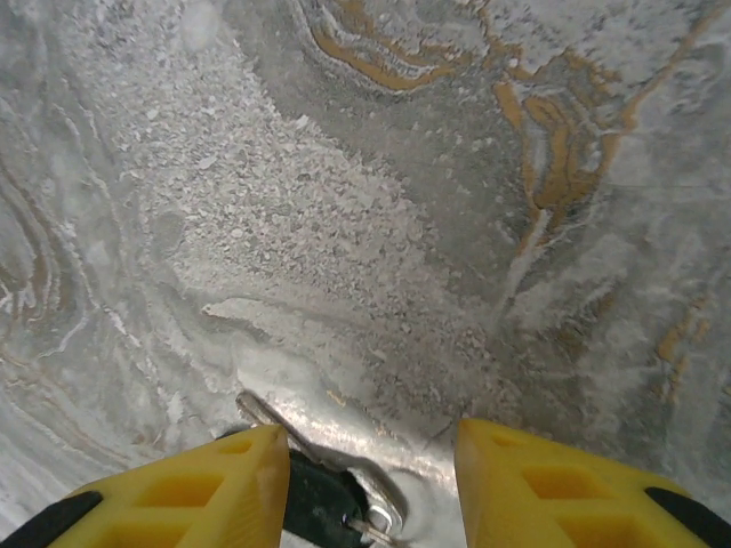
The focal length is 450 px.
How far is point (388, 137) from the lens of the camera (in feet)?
0.325

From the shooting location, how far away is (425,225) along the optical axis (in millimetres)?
98

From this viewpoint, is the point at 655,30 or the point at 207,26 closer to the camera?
the point at 655,30

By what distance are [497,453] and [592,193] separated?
0.052 metres

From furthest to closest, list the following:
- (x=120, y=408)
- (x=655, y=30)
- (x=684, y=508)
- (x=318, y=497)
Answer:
(x=120, y=408) → (x=318, y=497) → (x=655, y=30) → (x=684, y=508)

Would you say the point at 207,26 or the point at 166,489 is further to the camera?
the point at 207,26

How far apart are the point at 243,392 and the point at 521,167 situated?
9.0 cm

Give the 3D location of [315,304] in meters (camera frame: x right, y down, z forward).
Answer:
(-0.013, 0.007, 0.110)

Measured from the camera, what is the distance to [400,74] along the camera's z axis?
0.316 ft

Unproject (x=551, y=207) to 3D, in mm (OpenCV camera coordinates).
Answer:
(37, -13, 89)

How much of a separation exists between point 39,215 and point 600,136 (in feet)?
0.531

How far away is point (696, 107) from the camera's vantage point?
78 mm

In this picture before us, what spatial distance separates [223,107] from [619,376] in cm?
11.0

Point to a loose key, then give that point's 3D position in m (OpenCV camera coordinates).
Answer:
(322, 502), at (-0.011, 0.057, 0.111)

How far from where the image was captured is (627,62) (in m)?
0.081

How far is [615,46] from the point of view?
0.268ft

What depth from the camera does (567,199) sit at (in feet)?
0.287

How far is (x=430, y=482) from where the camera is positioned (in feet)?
0.343
